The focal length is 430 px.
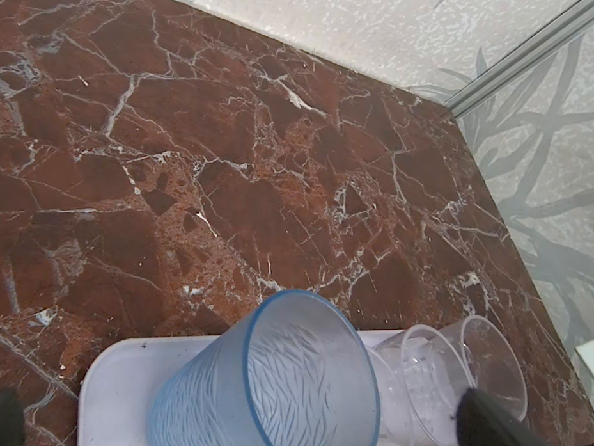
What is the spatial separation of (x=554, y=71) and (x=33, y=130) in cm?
84.7

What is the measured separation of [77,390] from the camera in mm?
277

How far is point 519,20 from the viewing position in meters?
0.766

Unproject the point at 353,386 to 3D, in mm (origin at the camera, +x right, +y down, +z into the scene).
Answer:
(28, 81, 251)

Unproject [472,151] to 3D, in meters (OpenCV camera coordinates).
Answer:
(0.347, -0.141, 0.913)

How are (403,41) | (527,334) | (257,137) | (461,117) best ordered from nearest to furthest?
(257,137) < (527,334) < (403,41) < (461,117)

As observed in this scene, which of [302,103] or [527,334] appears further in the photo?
[527,334]

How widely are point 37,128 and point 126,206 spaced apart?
93 millimetres

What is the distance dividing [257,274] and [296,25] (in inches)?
15.69

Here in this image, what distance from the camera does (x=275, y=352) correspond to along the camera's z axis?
0.278m

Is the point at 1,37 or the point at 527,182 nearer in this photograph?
the point at 1,37

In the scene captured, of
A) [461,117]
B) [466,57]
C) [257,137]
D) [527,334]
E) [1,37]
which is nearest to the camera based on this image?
[1,37]

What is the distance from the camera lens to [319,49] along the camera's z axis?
2.268ft

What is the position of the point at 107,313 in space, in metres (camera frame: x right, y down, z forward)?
(-0.139, 0.061, 0.306)

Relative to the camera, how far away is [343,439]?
9.47 inches

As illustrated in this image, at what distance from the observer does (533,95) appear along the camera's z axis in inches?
32.67

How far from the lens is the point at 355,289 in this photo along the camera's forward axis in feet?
1.602

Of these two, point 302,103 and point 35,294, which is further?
point 302,103

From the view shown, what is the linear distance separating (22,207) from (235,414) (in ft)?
0.707

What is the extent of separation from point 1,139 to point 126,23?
7.61 inches

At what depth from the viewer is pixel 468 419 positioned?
4.00 inches

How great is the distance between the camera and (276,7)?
0.596 metres

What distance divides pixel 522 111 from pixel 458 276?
0.390m
